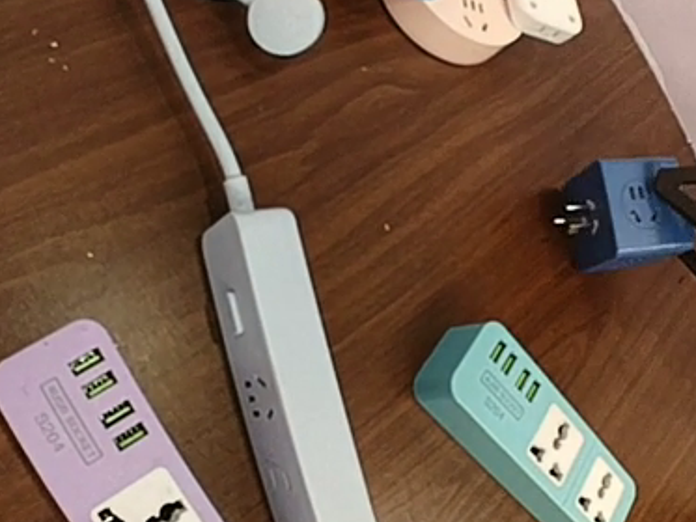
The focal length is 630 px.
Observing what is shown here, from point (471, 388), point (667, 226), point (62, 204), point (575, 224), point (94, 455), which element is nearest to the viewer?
point (94, 455)

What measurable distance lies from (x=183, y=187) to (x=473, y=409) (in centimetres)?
16.9

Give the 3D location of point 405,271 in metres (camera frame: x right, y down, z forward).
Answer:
(0.030, 0.005, 0.324)

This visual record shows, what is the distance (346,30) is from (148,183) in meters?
0.149

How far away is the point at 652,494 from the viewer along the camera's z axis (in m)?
0.390

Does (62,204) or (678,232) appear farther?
(678,232)

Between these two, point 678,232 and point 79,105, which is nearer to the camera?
point 79,105

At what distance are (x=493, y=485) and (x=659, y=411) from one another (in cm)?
17.2

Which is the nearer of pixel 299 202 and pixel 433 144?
pixel 299 202

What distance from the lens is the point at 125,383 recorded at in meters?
0.215

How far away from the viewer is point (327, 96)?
32.4cm

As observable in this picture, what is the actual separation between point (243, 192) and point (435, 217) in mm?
123

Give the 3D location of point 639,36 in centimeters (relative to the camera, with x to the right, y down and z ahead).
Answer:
(27.2, -21.1, 52.0)

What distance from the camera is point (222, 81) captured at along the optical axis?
11.61 inches

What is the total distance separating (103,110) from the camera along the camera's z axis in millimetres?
262

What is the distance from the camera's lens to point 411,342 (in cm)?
31.6

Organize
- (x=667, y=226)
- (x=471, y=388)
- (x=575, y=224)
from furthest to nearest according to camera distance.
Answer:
(x=575, y=224), (x=667, y=226), (x=471, y=388)

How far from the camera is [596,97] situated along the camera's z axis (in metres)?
0.450

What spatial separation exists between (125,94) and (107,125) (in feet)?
0.060

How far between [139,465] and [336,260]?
13.9 centimetres

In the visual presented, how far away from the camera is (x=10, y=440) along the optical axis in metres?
0.215

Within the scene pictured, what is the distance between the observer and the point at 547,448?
0.308m

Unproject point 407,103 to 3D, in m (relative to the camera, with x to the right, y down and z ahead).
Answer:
(0.034, -0.090, 0.350)
